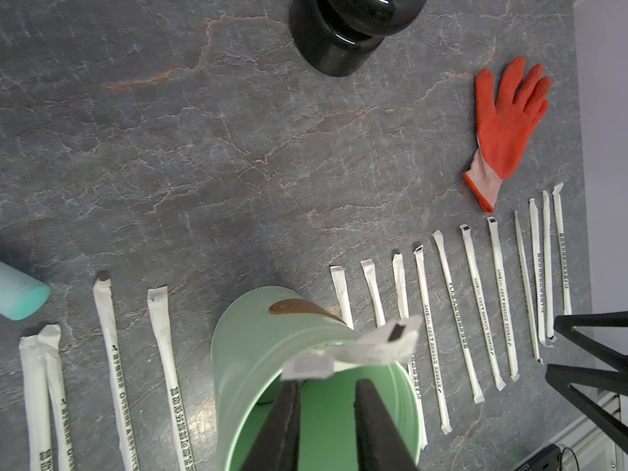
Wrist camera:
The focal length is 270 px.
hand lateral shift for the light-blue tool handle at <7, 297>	Left by 20.0 centimetres
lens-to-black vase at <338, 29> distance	23.9 centimetres
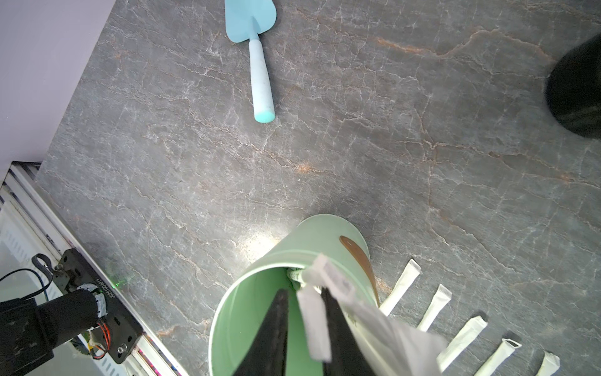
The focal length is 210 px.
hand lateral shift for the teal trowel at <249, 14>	Left by 7.2 centimetres
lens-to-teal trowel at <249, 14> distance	27.8 centimetres
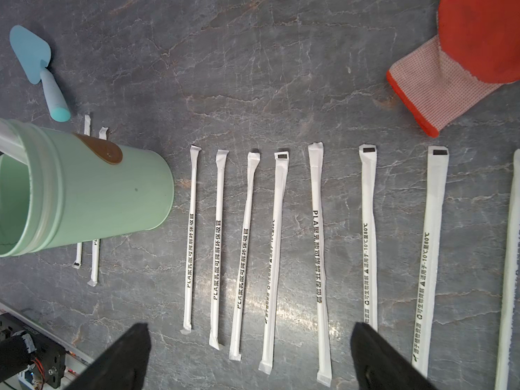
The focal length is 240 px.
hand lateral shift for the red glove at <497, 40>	Right by 19.1 centimetres
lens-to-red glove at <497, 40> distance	18.2 centimetres
